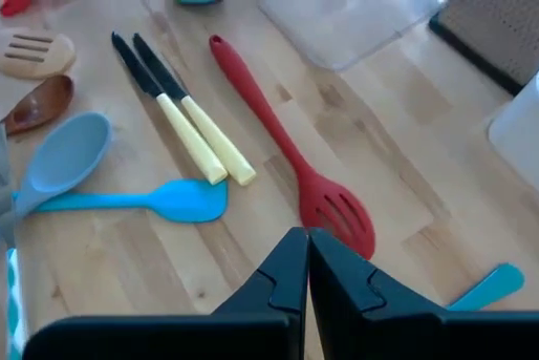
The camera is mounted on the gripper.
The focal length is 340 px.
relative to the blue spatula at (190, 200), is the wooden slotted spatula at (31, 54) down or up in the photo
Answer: Up.
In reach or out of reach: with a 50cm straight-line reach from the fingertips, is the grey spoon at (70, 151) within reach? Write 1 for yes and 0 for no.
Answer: 1
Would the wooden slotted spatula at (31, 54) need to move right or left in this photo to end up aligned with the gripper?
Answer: Right.
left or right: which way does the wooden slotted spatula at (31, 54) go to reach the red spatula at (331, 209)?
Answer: Right.
